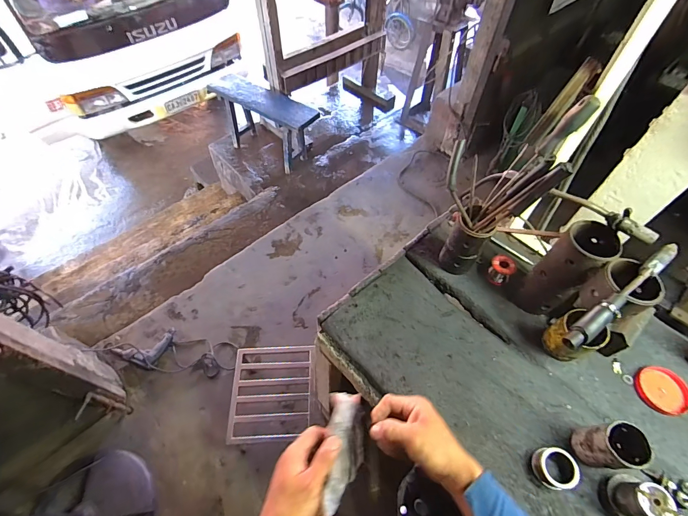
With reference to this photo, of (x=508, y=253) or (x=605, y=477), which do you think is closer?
(x=605, y=477)

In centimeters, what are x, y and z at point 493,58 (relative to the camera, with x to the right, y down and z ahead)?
(84.4, -112.7, 194.1)

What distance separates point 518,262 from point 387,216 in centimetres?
134.4

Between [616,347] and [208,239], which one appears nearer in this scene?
[616,347]

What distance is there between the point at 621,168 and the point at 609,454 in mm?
613

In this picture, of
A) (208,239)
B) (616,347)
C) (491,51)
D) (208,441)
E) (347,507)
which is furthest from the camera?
(208,239)

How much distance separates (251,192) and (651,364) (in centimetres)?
248.7

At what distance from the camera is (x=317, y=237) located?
2.045m

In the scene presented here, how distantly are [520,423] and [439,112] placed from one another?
232.1 cm

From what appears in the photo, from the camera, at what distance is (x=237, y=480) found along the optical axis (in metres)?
1.304

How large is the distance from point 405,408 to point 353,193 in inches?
74.49

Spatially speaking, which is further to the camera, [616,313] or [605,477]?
[605,477]

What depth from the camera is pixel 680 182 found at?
2.386 feet

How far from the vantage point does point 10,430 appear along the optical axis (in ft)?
4.089

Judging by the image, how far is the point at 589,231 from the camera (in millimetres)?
670

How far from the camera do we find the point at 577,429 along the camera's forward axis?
644 mm

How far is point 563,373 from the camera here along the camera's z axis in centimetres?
71.6

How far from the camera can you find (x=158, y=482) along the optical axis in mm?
1328

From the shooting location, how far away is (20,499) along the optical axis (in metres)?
1.321

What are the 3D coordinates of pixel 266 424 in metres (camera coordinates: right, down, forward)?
(-0.303, 0.652, 1.344)

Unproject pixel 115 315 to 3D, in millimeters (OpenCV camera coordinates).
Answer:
(-1348, 341, 2030)

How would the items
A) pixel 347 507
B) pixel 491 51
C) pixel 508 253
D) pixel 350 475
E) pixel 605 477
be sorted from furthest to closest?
pixel 491 51
pixel 347 507
pixel 508 253
pixel 605 477
pixel 350 475

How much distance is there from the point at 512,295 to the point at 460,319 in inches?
5.35
